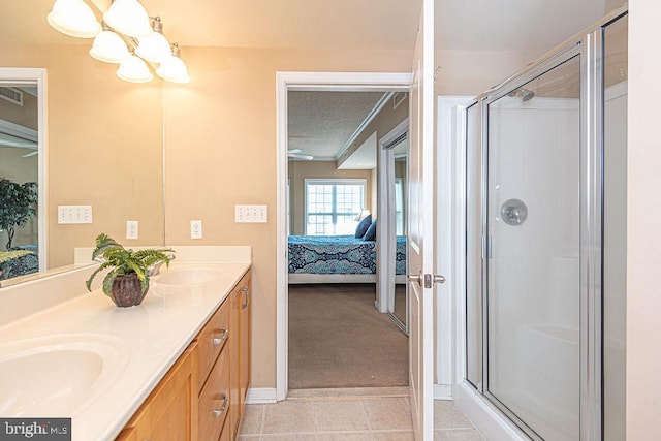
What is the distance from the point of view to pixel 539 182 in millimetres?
1928

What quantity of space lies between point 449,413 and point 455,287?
2.46 feet

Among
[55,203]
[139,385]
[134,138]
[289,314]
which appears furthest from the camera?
[289,314]

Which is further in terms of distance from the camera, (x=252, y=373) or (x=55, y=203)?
(x=252, y=373)

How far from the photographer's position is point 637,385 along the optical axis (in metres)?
0.74

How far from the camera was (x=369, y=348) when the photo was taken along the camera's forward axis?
9.34ft

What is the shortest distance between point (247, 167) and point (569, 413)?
2.15m

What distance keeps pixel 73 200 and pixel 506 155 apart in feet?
7.27

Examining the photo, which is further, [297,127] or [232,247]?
[297,127]

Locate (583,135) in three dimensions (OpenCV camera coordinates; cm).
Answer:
(115, -38, 152)

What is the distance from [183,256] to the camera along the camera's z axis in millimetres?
2125

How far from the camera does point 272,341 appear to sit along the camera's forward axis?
215 centimetres

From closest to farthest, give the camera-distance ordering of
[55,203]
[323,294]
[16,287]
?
[16,287]
[55,203]
[323,294]

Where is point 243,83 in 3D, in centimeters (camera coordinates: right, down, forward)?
(-56, -88, 214)

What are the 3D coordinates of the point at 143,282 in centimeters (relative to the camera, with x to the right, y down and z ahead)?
(-64, 21, 115)

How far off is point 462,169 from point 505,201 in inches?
12.7

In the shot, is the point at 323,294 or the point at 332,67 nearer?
the point at 332,67

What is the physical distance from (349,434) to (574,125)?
6.55 feet

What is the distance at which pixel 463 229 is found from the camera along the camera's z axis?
6.99 ft

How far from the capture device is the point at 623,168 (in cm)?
143

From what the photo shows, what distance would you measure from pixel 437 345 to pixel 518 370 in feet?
1.53

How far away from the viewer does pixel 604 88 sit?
140 centimetres

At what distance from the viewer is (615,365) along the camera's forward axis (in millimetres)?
1379
